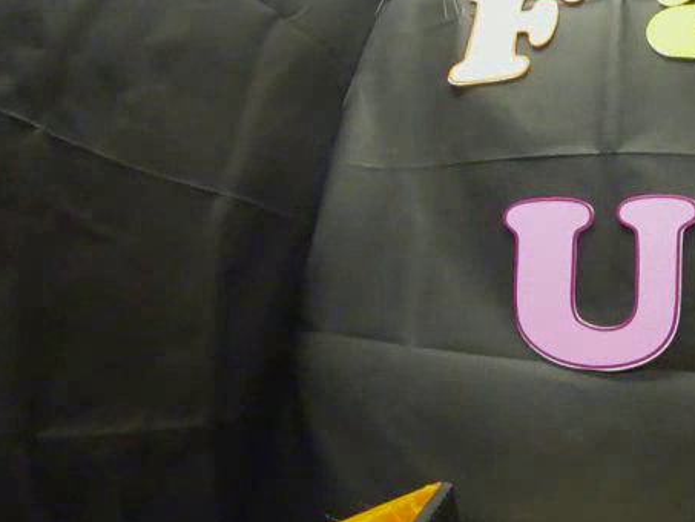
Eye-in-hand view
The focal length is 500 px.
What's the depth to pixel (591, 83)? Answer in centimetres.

74.4cm

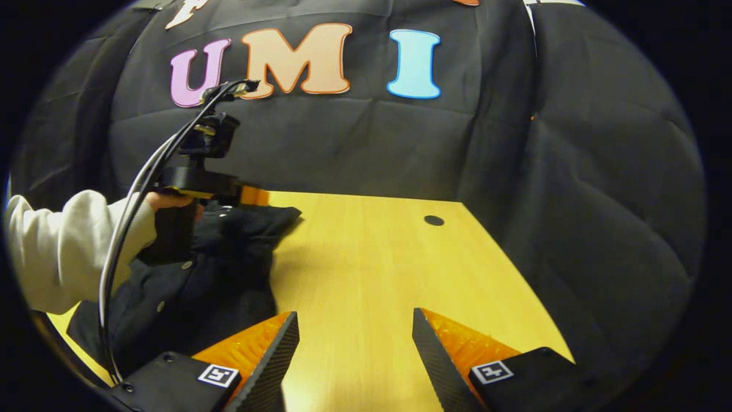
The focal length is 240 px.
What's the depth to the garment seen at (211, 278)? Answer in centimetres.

29.9cm

